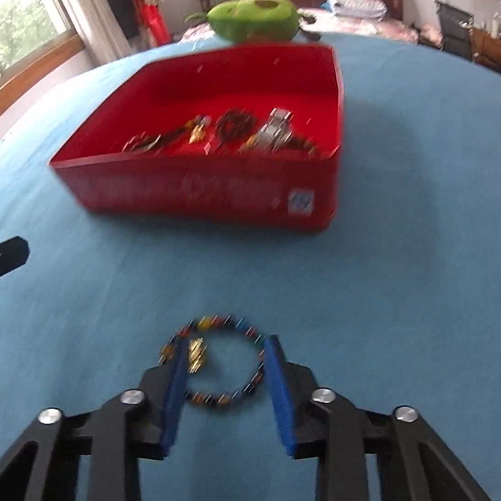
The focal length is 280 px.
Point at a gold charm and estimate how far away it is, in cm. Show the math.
Pixel: (197, 348)
Endpoints: (197, 338), (197, 371)
Apparent span = 371 - 338 = 33 px
True span ~ 2.1 cm
Distance = focal length * true span / apparent span = 280 * 2.1 / 33 = 17.8 cm
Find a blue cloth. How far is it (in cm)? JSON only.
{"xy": [444, 292], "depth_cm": 15.2}
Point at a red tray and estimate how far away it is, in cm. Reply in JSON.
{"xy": [286, 187], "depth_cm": 16.6}
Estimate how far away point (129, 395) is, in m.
0.08
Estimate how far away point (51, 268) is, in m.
0.24
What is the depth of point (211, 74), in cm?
30.7
